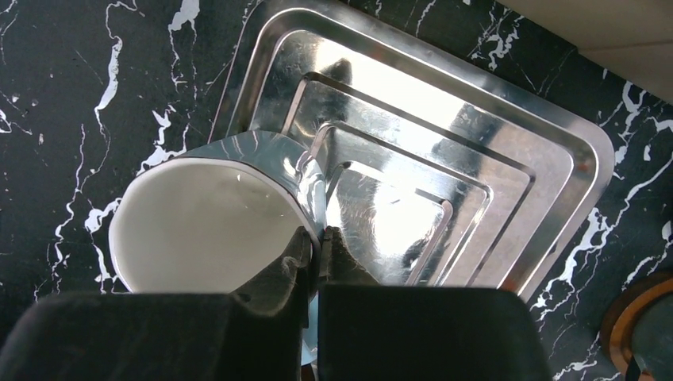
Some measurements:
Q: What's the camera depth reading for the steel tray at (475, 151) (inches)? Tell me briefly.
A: Somewhere near 9.2 inches.
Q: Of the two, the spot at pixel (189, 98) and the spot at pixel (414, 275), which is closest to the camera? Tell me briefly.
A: The spot at pixel (189, 98) is closer to the camera.
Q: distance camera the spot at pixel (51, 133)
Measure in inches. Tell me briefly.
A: It's about 9.0 inches away.
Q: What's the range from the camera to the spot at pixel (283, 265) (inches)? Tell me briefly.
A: Maybe 3.9 inches.
